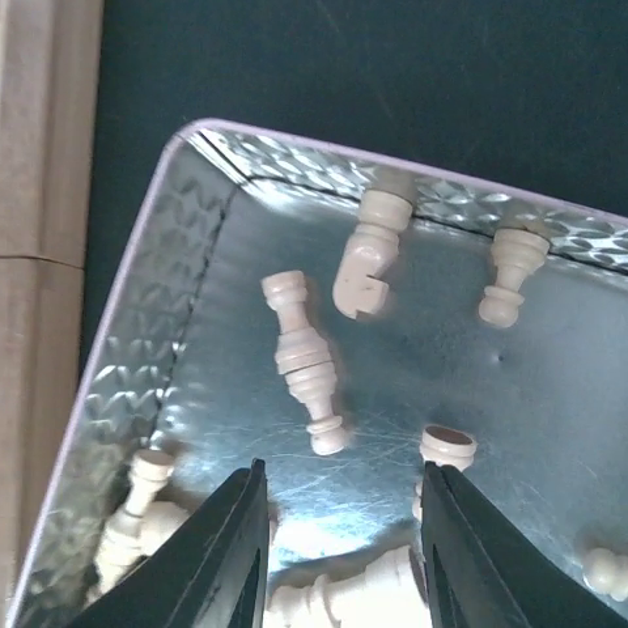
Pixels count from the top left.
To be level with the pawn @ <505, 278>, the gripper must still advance seven centimetres.
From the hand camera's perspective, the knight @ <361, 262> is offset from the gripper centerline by two centimetres up.
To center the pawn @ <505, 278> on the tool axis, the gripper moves five centimetres to the right and two centimetres up.
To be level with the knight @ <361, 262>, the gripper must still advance seven centimetres.
